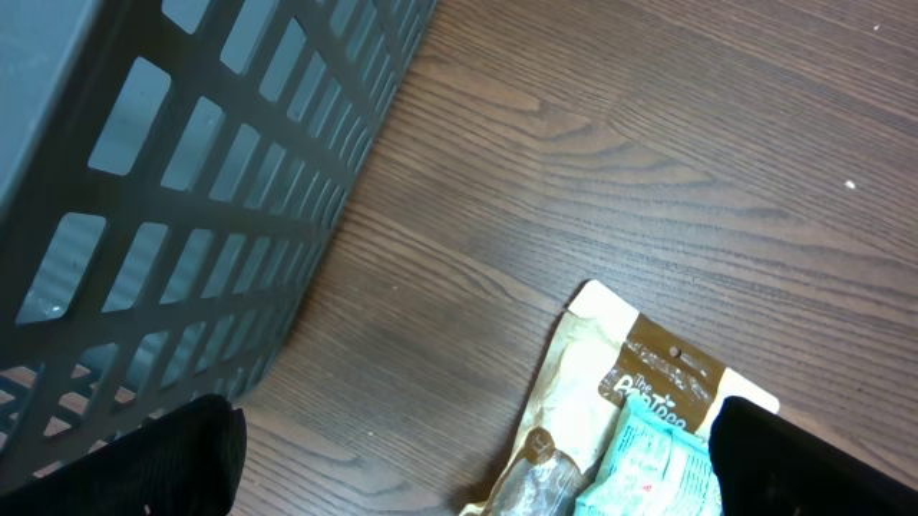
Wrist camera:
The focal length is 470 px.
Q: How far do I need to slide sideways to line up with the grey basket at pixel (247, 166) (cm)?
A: 7.8 cm to the left.
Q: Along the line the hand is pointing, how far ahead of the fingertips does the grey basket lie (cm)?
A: Approx. 9.6 cm.
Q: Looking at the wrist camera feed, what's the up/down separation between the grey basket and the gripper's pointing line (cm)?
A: 2.8 cm up.
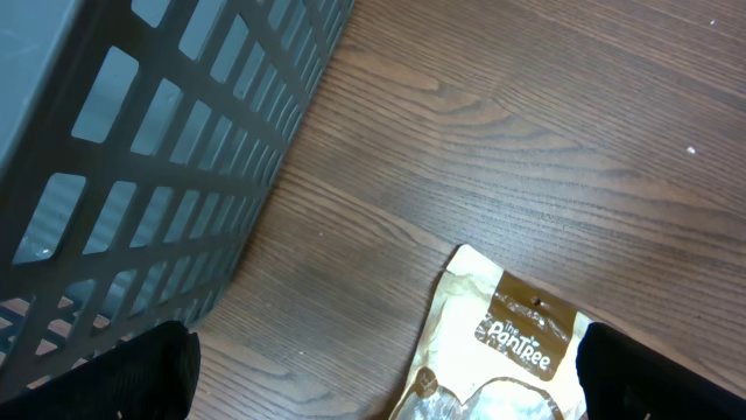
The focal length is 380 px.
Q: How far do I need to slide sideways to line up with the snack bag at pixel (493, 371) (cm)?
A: 9.5 cm to the right.
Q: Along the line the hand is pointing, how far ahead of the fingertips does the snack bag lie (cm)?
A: Approx. 14.4 cm.
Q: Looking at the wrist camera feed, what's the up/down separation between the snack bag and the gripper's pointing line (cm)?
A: 17.6 cm down.
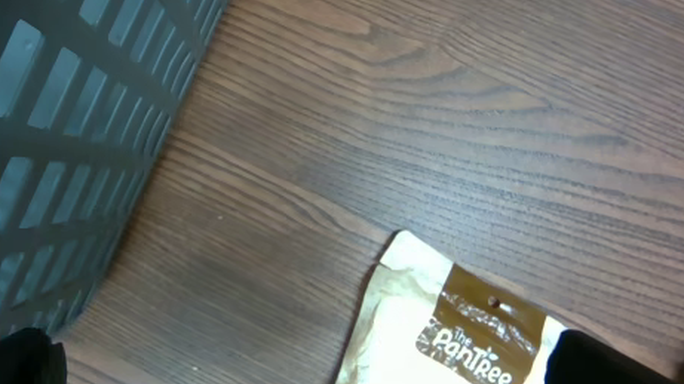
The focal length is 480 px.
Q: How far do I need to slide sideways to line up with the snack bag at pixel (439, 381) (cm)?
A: 9.5 cm to the right.
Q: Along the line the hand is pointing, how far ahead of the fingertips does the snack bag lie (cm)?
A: Approx. 14.7 cm.
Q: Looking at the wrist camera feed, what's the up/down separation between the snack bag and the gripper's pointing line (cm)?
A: 17.0 cm down.
